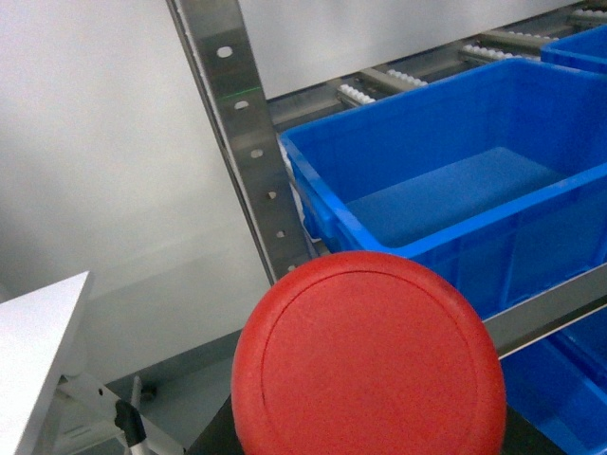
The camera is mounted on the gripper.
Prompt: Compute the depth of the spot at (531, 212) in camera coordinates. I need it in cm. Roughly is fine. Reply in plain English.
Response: The z-distance from the camera to the spot at (531, 212) is 36 centimeters.

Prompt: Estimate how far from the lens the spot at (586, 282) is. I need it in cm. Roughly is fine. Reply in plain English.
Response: Seen from the camera, the spot at (586, 282) lies at a depth of 46 centimeters.

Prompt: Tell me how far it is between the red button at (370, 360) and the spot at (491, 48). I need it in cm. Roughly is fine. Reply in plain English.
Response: Straight-line distance, the red button at (370, 360) to the spot at (491, 48): 147 centimeters.

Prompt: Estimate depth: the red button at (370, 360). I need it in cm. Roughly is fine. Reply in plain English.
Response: The range from the camera to the red button at (370, 360) is 7 centimeters.

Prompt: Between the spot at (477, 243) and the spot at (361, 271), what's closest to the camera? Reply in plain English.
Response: Of the two, the spot at (477, 243) and the spot at (361, 271), the one nearest the camera is the spot at (361, 271).

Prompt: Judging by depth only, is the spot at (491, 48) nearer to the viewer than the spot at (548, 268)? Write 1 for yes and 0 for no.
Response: 0

